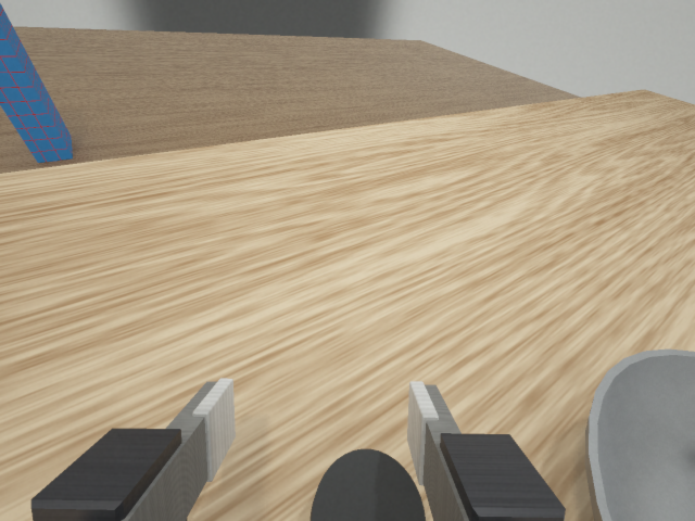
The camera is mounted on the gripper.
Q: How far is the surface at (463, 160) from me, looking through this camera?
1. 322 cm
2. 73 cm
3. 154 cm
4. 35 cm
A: 4
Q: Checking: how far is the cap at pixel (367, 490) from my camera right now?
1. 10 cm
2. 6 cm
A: 1
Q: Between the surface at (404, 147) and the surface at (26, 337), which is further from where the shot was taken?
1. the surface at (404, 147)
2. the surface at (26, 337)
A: 1
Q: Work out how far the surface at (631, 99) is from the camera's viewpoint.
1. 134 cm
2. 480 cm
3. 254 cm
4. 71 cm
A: 4
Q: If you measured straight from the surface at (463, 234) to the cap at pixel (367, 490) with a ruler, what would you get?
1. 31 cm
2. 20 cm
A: 2
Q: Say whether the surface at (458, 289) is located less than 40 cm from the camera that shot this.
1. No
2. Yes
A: 2
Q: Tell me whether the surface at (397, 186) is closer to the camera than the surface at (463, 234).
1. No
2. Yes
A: 1
